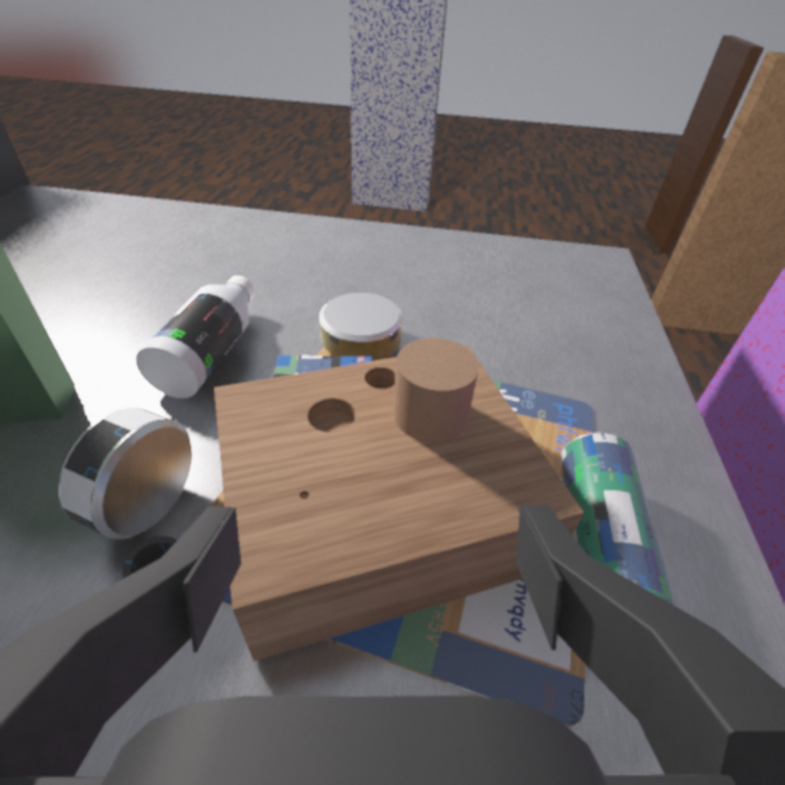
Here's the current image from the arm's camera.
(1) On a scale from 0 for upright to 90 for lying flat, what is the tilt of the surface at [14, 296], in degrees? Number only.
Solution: 0
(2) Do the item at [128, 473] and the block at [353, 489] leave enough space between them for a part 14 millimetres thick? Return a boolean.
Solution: true
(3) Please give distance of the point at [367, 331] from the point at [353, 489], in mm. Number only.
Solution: 215
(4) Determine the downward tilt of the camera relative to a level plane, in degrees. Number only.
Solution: 43
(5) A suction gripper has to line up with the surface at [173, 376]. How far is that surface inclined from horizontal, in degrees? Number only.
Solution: 90
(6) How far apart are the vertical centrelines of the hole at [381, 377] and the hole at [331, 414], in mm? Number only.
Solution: 53
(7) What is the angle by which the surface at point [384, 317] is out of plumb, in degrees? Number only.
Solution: 90
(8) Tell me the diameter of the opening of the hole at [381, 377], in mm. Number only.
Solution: 26
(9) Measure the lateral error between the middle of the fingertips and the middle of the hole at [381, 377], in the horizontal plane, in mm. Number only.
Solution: 208
